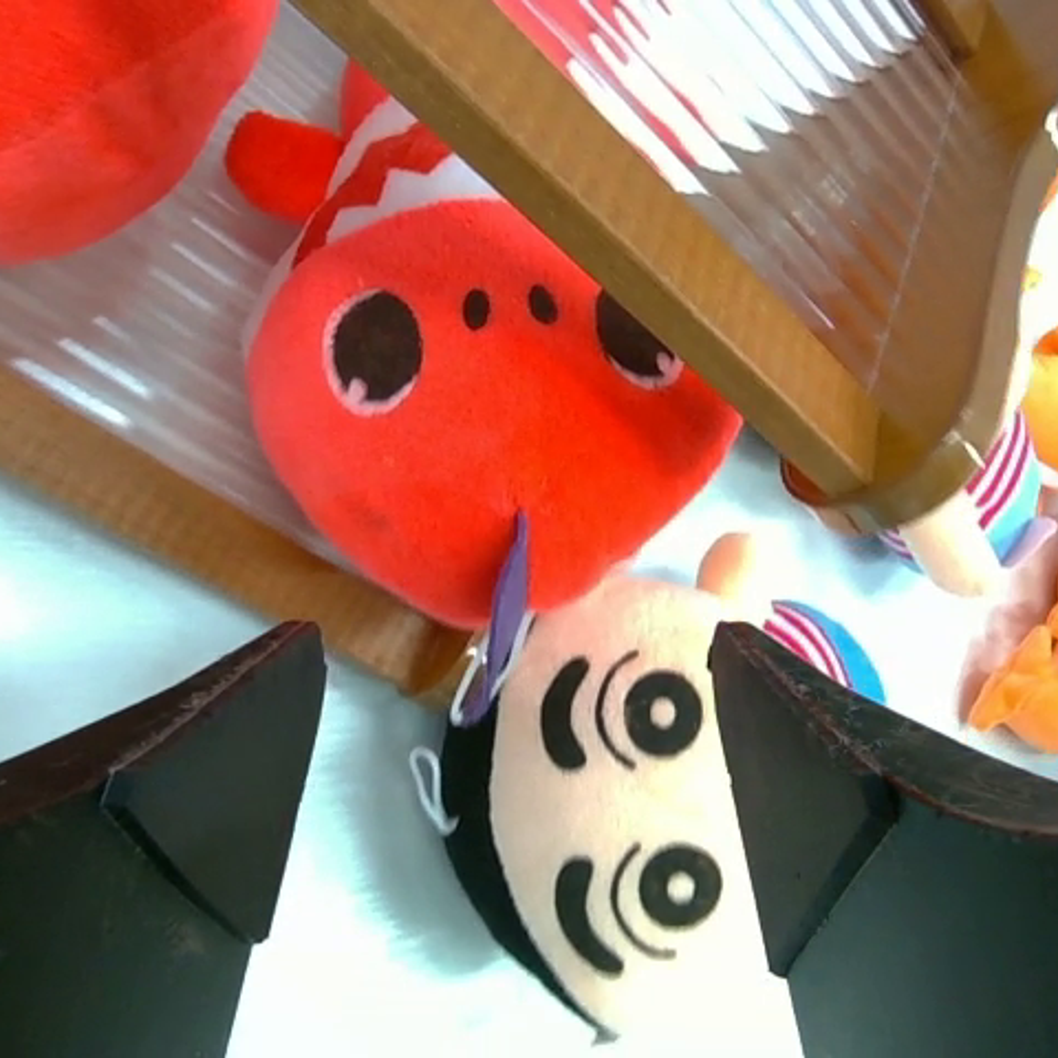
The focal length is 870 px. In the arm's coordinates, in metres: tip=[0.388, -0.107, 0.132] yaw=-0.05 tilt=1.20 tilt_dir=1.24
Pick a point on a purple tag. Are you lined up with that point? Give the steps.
Purple tag: pixel (512, 589)
Going straight down, the gripper lands at: (292, 676)
Offset right in the image ≈ 0.008 m
Offset up in the image ≈ 0.011 m
Image right, in the arm's axes = (cos(yaw), sin(yaw)) = (cos(-0.05), sin(-0.05)) = (0.999, -0.050)
Image up, in the arm's axes = (-sin(yaw), cos(yaw)) = (0.050, 0.999)
Move = offset right × image right + offset up × image up = 0.008 × (0.999, -0.050) + 0.011 × (0.050, 0.999) = (0.009, 0.011) m
New position = tip + move = (0.388, -0.107) + (0.009, 0.011) = (0.397, -0.096) m
Distance to move = √(0.009² + 0.011²) = 0.014 m
Lined up (within 0.02 m)? 0.014 < 0.02, so yes
